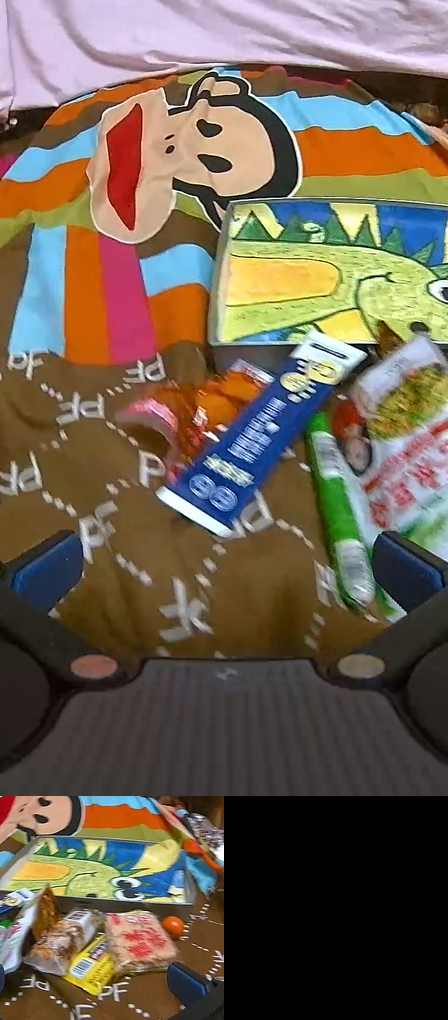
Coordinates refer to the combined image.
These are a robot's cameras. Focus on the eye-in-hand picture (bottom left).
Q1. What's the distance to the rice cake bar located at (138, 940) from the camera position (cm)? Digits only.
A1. 29.0

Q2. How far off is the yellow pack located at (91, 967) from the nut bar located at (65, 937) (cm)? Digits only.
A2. 4.6

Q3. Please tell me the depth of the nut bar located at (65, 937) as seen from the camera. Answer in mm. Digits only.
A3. 290

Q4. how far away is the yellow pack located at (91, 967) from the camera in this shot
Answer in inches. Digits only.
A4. 11.0

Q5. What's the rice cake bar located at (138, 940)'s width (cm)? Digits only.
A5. 7.6

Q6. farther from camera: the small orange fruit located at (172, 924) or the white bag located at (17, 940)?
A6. small orange fruit

